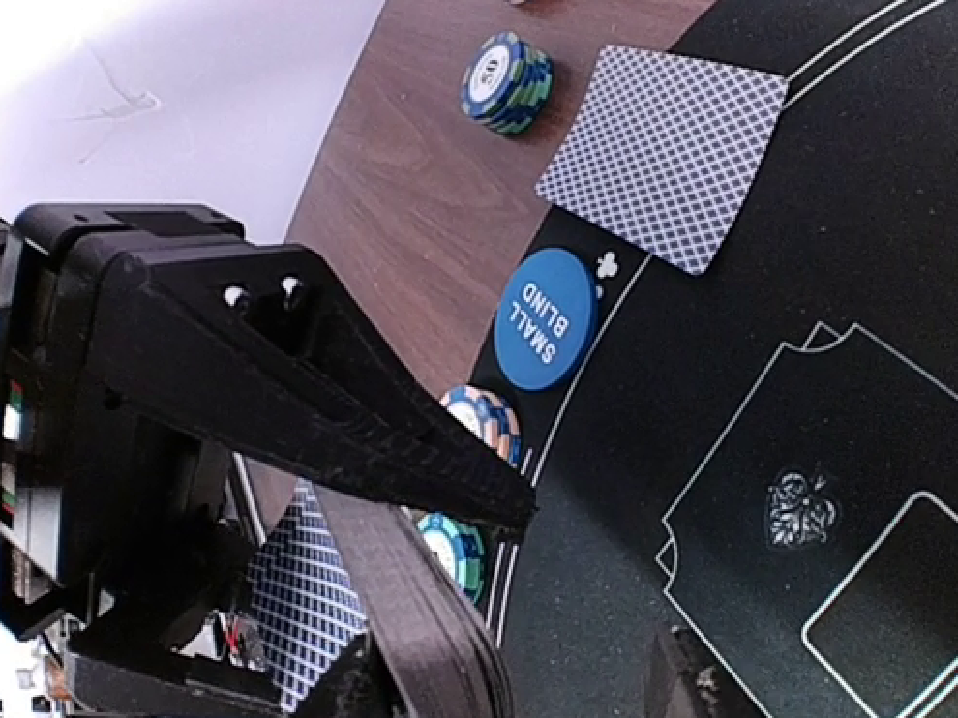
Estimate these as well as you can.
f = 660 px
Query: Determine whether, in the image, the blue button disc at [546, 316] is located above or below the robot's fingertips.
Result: Above.
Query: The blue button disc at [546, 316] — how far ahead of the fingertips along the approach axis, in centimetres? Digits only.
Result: 13.8
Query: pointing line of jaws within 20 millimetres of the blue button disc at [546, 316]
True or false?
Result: True.
